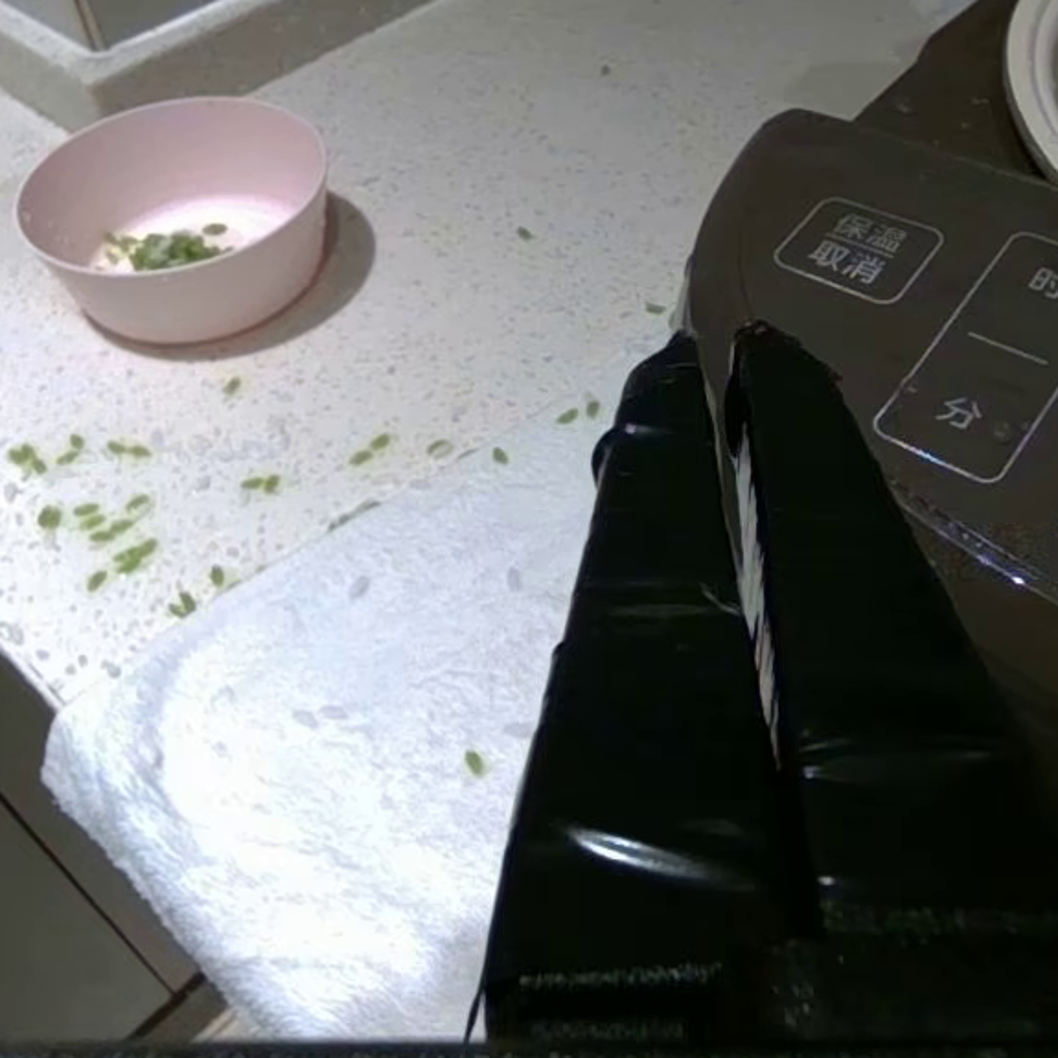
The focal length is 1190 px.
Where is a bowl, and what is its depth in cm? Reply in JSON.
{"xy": [199, 164], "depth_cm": 50.5}
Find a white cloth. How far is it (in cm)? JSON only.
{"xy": [256, 766], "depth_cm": 32.8}
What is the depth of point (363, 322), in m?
0.47
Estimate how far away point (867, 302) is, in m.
0.18
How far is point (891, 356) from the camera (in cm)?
17.3
